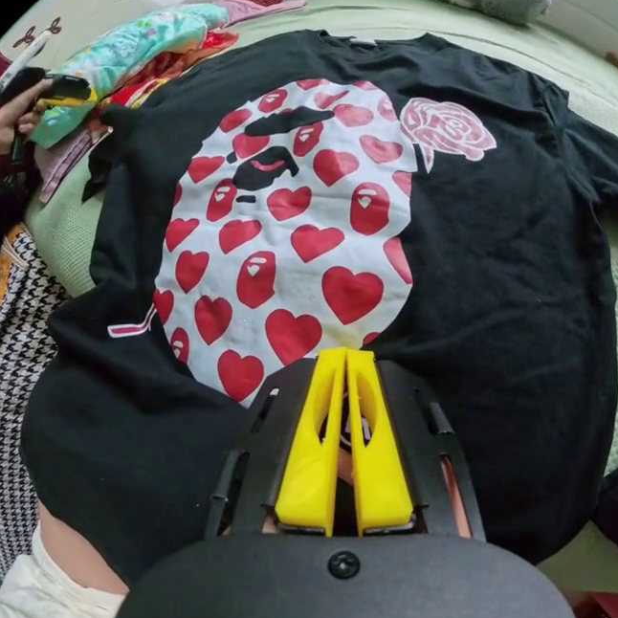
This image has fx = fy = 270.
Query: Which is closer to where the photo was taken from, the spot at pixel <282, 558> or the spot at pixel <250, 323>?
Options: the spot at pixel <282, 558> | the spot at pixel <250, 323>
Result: the spot at pixel <282, 558>
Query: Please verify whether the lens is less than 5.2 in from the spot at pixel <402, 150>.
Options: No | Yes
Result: No
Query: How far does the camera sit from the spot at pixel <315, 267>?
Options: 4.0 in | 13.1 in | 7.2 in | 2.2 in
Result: 7.2 in
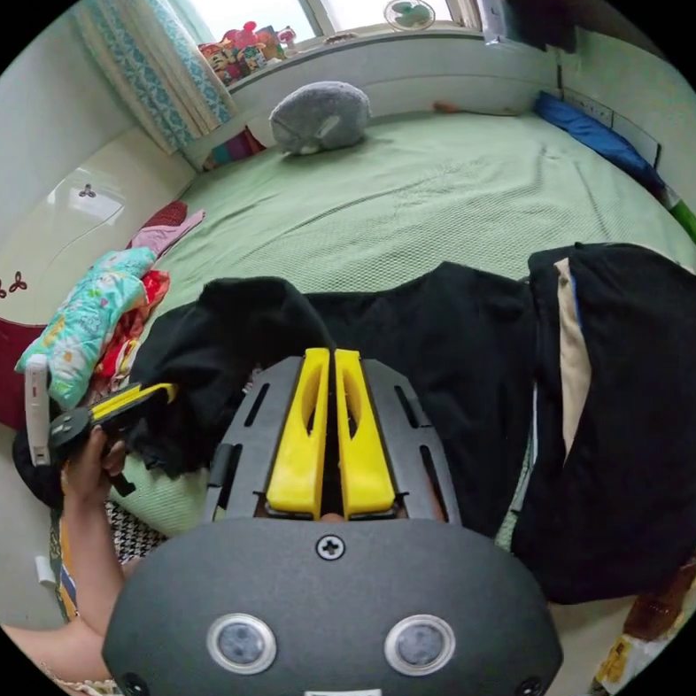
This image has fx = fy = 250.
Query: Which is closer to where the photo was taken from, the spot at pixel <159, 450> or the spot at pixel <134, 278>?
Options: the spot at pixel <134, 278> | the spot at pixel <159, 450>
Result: the spot at pixel <159, 450>
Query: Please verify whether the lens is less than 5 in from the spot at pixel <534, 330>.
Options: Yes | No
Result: No
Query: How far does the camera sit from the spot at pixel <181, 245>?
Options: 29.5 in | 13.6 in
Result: 29.5 in
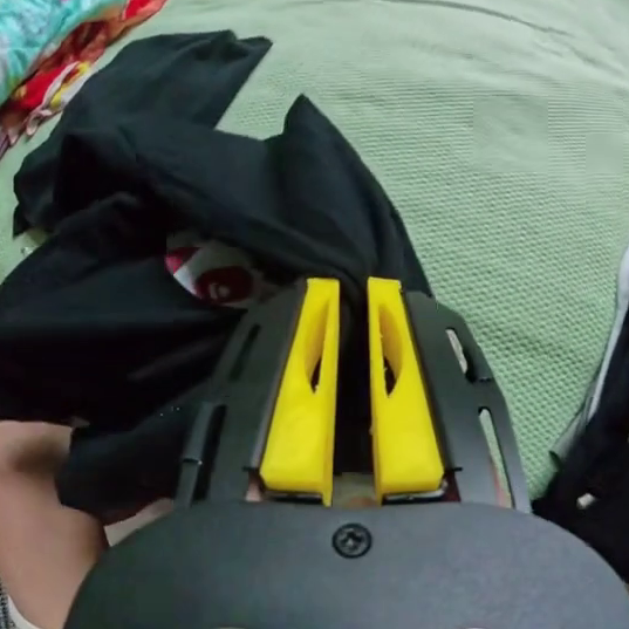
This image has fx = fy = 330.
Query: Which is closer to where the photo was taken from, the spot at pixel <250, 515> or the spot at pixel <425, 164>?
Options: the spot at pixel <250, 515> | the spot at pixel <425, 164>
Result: the spot at pixel <250, 515>
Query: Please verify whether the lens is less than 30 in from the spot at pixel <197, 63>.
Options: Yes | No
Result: Yes
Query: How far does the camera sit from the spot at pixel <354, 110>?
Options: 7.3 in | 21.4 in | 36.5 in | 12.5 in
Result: 12.5 in
